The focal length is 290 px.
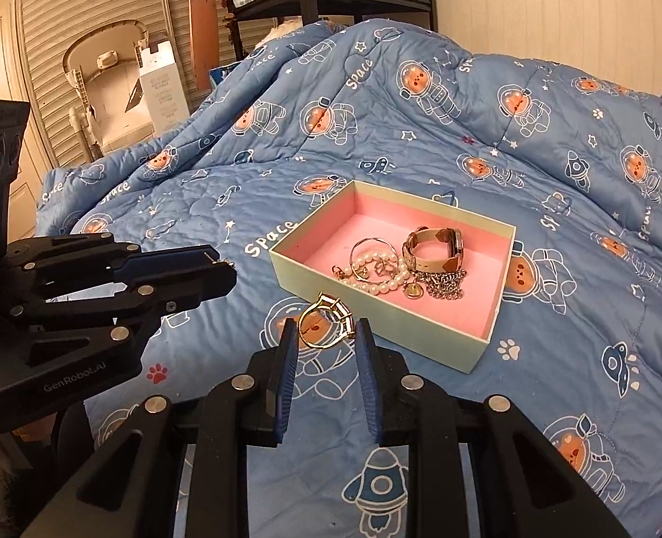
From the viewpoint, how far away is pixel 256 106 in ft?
1.563

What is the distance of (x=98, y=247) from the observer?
118 millimetres

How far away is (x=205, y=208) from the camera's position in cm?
41.6

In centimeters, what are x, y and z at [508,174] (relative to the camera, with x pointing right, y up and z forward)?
(29.5, 15.1, 40.0)

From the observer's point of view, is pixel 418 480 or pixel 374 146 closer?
pixel 418 480

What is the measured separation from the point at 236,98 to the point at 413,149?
0.365 meters

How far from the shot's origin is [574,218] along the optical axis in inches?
12.78

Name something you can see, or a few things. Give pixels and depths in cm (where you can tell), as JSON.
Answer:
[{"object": "watch", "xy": [435, 249], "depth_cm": 31.0}, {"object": "gold ring", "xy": [325, 326]}, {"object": "silver chain", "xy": [445, 284]}, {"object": "pearl bracelet", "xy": [376, 273]}, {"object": "thin bangle", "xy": [369, 249]}]

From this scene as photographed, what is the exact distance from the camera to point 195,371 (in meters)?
0.222

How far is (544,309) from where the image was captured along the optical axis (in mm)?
227

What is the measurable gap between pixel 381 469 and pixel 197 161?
0.605 metres

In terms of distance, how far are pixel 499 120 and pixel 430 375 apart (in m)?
0.435

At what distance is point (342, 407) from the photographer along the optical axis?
20.0 cm

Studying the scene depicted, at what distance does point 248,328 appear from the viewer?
25.7cm

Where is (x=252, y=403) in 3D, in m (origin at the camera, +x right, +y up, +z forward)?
(-0.022, -0.039, 0.075)

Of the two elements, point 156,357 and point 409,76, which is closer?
point 156,357

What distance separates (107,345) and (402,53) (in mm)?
577

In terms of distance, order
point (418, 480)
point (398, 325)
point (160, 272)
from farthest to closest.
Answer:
point (398, 325), point (160, 272), point (418, 480)
